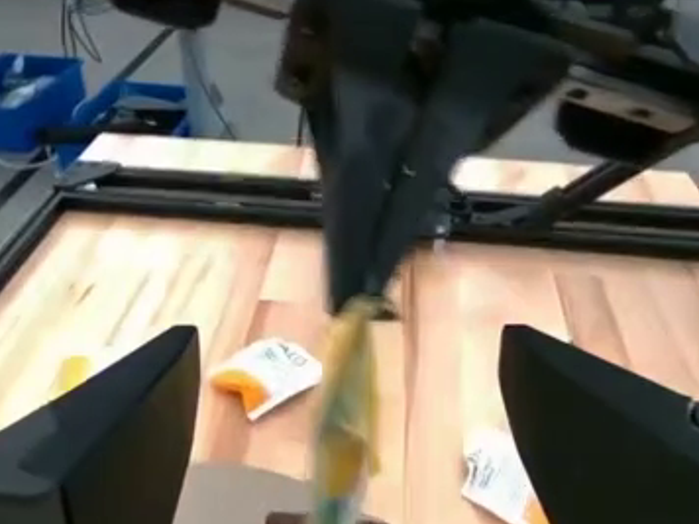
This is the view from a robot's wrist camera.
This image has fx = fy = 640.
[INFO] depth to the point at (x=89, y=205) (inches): 27.2
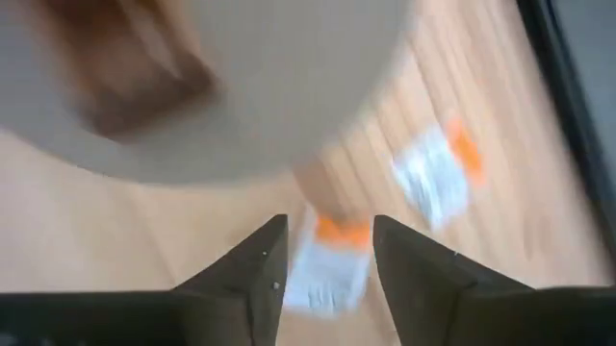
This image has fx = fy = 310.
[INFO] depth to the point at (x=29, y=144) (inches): 8.0
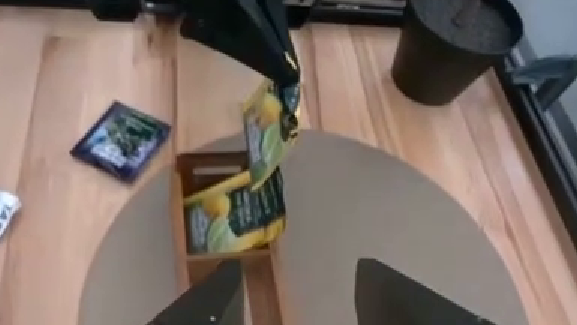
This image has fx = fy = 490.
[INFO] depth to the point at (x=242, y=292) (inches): 3.4
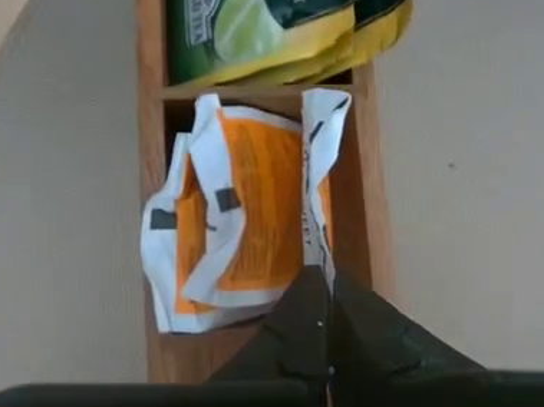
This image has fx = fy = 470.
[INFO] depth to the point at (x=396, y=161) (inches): 8.2
